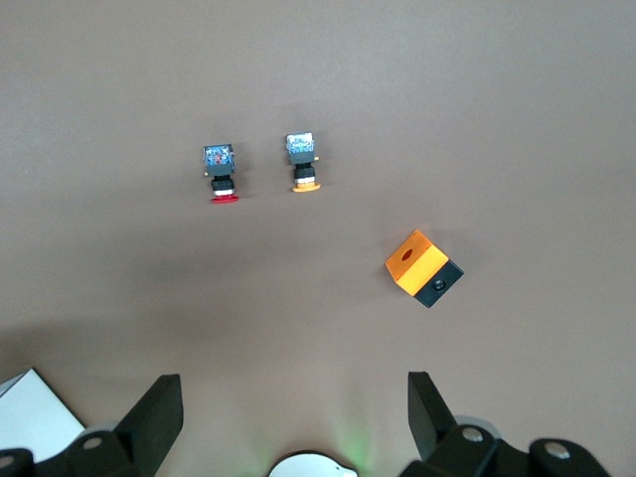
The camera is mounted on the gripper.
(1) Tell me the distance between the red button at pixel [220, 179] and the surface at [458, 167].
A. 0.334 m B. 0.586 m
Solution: A
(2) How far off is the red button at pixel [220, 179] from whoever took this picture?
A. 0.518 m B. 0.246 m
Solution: A
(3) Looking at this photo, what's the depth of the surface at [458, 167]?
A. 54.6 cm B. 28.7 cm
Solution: A
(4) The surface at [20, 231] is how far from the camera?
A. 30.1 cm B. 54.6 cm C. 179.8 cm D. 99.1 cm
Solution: B
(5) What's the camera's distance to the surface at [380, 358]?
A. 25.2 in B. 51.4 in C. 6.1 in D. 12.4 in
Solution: A
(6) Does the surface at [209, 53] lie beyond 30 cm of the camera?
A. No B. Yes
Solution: B
